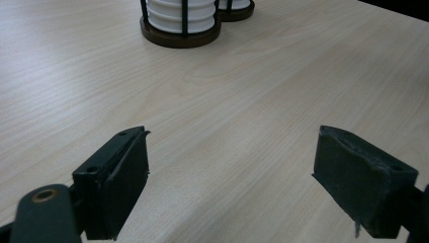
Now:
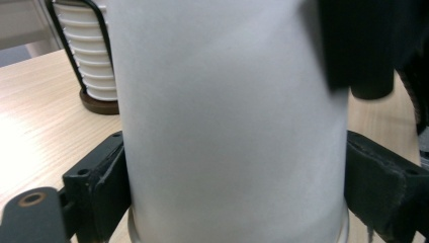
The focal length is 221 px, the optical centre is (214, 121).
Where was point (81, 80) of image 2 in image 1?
[144, 6]
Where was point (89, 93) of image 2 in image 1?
[150, 22]
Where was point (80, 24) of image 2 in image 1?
out of view
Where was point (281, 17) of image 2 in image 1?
out of view
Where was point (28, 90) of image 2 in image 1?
[89, 12]
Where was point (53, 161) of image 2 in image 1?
[115, 80]
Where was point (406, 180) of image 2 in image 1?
on the gripper
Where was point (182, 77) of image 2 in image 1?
out of view
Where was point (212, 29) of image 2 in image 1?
out of view
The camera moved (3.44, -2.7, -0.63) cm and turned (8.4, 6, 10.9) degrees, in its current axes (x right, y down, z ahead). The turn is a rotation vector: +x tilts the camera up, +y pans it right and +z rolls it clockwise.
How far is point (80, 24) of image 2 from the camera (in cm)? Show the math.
Same point in image 1: out of view, so can't triangulate
Estimated depth ≈ 21.7 cm
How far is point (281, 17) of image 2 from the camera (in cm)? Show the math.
Same point in image 1: out of view, so can't triangulate
Estimated depth ≈ 4.7 cm
